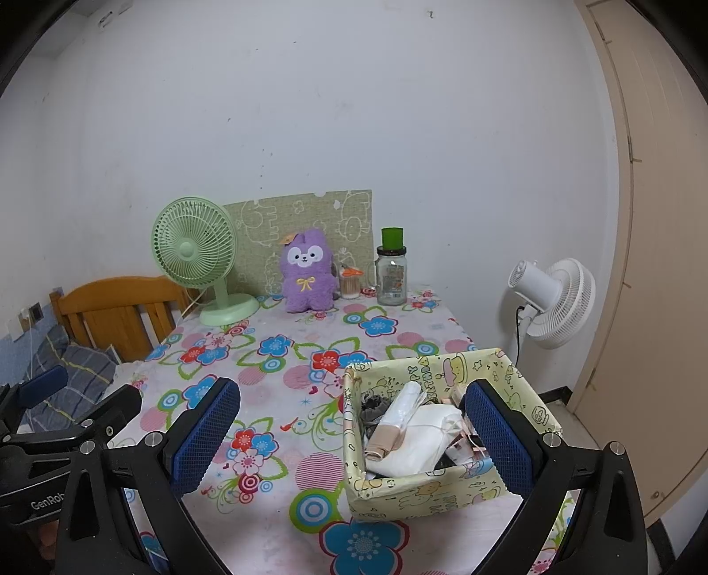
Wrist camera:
(1) I'm wondering how far the white floor fan at 552,301 is from the floral table at 275,362.
Solution: Just about 75.0 cm.
(2) Does the gap between the lens and the white floor fan at 552,301 exceed 50 cm? True or false?
Solution: True.
(3) Please tell me the depth of the spot at pixel 424,312 as seen from the camera.
Solution: About 63.5 cm from the camera.
(4) What's the distance to the floral table at 275,362 from the camera position?
Solution: 48.5 cm.
(5) Could you estimate how far the yellow patterned box at 442,484 is from the camera?
Solution: It's 17.0 cm away.
(6) I'd like the distance from the camera to the spot at pixel 154,400.
Solution: Estimated at 37.2 cm.
(7) What depth would a depth sensor at the camera report for the spot at pixel 169,170?
Solution: About 62.9 cm from the camera.
(8) How far is the spot at pixel 142,215 to the yellow patterned box at 442,484?
Solution: I get 100.9 cm.
